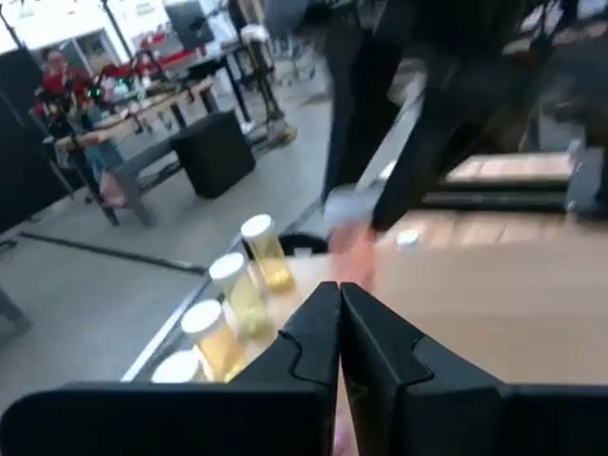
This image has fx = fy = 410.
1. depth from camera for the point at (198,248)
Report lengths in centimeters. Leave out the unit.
281.3
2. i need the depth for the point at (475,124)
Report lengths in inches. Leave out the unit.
7.0
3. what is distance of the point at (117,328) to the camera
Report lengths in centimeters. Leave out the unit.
231.0
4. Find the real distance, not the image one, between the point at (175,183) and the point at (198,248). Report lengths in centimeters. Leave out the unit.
162.5
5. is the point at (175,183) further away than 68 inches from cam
yes
